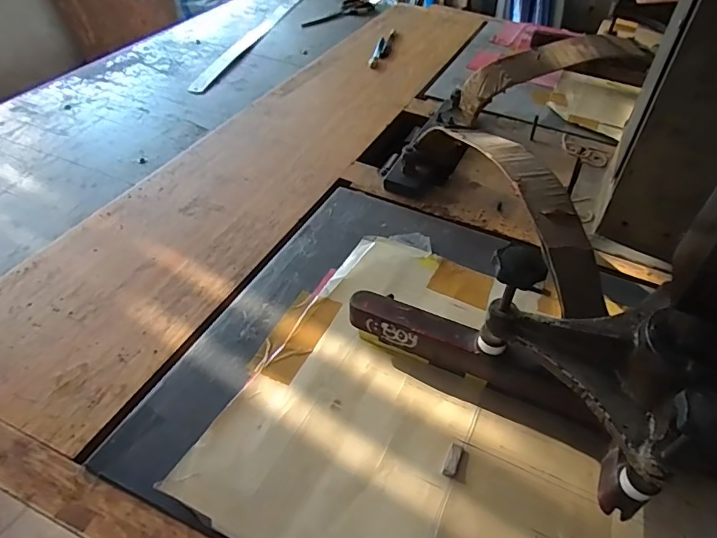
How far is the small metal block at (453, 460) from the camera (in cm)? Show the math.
Edge pixels: (458, 443), (447, 477)
Physical size across the view ≈ 2.8 cm
Size in the image = √((458 − 447)² + (477 − 443)²) = 36 px
Focal length ≈ 470 px
Depth = focal length × physical size ÷ size in the image = 470 × 2.8 ÷ 36 = 36.6 cm
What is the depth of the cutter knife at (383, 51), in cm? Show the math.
Edge pixels: (393, 29), (372, 69)
Physical size across the view ≈ 8.8 cm
Size in the image = √((393 − 372)² + (69 − 29)²) = 45 px
Depth = focal length × physical size ÷ size in the image = 470 × 8.8 ÷ 45 = 91.9 cm
